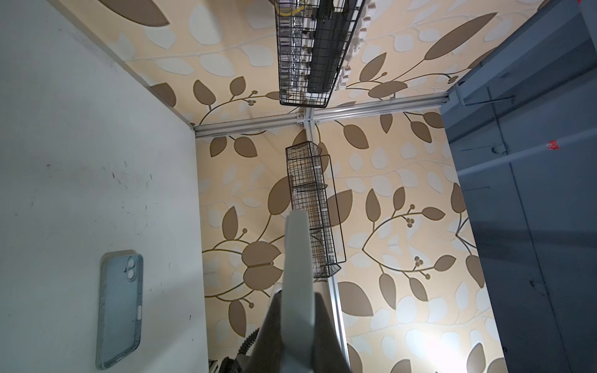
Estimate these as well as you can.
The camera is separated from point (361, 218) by twenty-nine inches.
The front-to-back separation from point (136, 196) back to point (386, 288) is eleven inches.
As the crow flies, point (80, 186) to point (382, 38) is twenty-six inches.
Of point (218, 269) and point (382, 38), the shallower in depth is point (382, 38).
